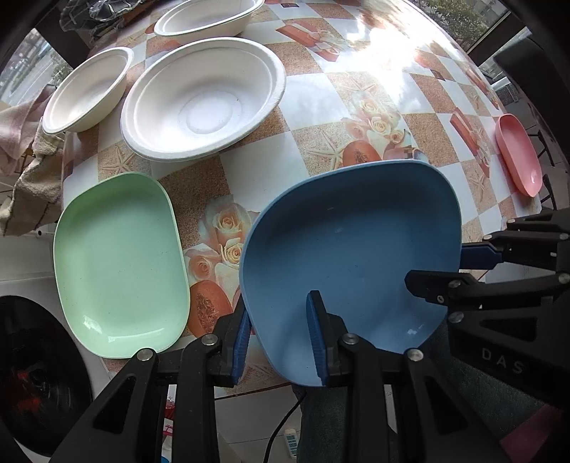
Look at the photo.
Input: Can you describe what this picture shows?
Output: A black robotic gripper is at the edge of a blue oval dish over a table with a checked, rose-patterned covering, with white bowls and a green dish nearby.
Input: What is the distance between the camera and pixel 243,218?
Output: Pixel 243,218 sits about 140 mm away.
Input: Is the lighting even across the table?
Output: No, there is a bright patch of glare toward the top of the table, while the rest is more softly lit.
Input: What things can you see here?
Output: I can see white bowls, a green dish, a blue dish, a pinkish-red dish, a patterned tablecloth and black robot gripper parts.
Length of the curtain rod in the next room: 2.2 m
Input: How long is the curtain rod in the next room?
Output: The curtain rod in the next room is 2.2 m long.
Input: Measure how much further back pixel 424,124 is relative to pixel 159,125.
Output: Close to 21 mm.
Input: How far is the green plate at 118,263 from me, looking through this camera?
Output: That's 133 mm.
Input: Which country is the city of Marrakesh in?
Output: Marrakesh is in Morocco.
